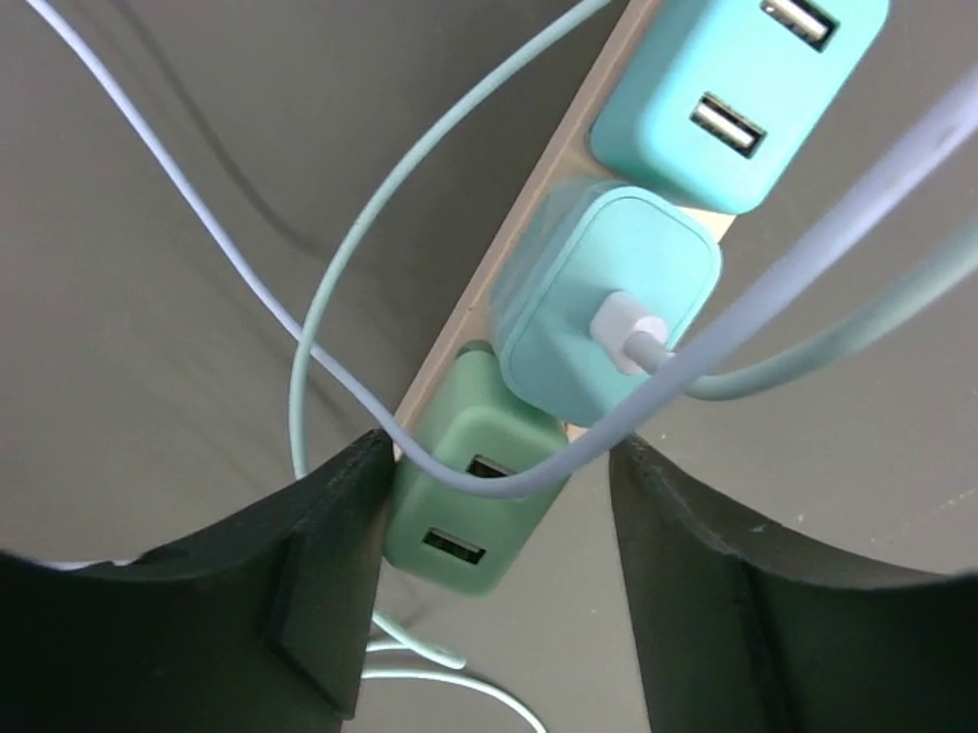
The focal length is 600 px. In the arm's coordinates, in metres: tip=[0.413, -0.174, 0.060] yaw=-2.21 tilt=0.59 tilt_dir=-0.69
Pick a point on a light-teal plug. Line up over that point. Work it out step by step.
Light-teal plug: at (612, 298)
Where the gripper would land: (500, 444)
Error right in the picture ≈ 0.018 m
Error up in the picture ≈ 0.043 m
Picture right, in the arm's axes = (cos(yaw), sin(yaw)) = (cos(-2.21), sin(-2.21)) = (-0.597, -0.803)
Picture up, in the arm's axes = (-sin(yaw), cos(yaw)) = (0.803, -0.597)
Move = error right × picture right + error up × picture up = 0.018 × (-0.597, -0.803) + 0.043 × (0.803, -0.597) = (0.024, -0.040) m
New position = tip + move = (0.413, -0.174) + (0.024, -0.040) = (0.437, -0.214) m
Distance to move = √(0.024² + (-0.040)²) = 0.047 m
Already lined up (within 0.02 m)? 0.047 ≥ 0.02, so no
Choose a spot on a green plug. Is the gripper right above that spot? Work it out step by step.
Green plug: at (486, 521)
Where the gripper would land: (500, 444)
Error right in the picture ≈ -0.003 m
Error up in the picture ≈ -0.001 m
Picture right, in the arm's axes = (cos(yaw), sin(yaw)) = (cos(-2.21), sin(-2.21)) = (-0.597, -0.803)
Picture up, in the arm's axes = (-sin(yaw), cos(yaw)) = (0.803, -0.597)
Move = error right × picture right + error up × picture up = -0.003 × (-0.597, -0.803) + (-0.001) × (0.803, -0.597) = (0.001, 0.003) m
New position = tip + move = (0.413, -0.174) + (0.001, 0.003) = (0.414, -0.171) m
Distance to move = √(0.001² + 0.003²) = 0.003 m
Lined up (within 0.02 m)? 0.003 < 0.02, so yes
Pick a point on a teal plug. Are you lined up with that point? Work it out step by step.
Teal plug: at (734, 92)
Where the gripper would land: (500, 444)
Error right in the picture ≈ 0.036 m
Error up in the picture ≈ 0.074 m
Picture right, in the arm's axes = (cos(yaw), sin(yaw)) = (cos(-2.21), sin(-2.21)) = (-0.597, -0.803)
Picture up, in the arm's axes = (-sin(yaw), cos(yaw)) = (0.803, -0.597)
Move = error right × picture right + error up × picture up = 0.036 × (-0.597, -0.803) + 0.074 × (0.803, -0.597) = (0.038, -0.073) m
New position = tip + move = (0.413, -0.174) + (0.038, -0.073) = (0.451, -0.247) m
Distance to move = √(0.038² + (-0.073)²) = 0.082 m
Lined up (within 0.02 m)? 0.082 ≥ 0.02, so no
